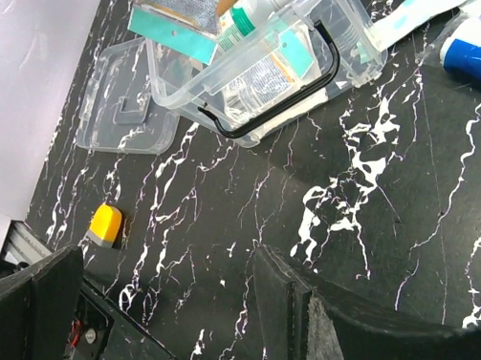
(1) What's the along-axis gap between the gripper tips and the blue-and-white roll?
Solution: approx. 15.2 cm
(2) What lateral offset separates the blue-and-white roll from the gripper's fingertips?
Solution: right 19.6 cm
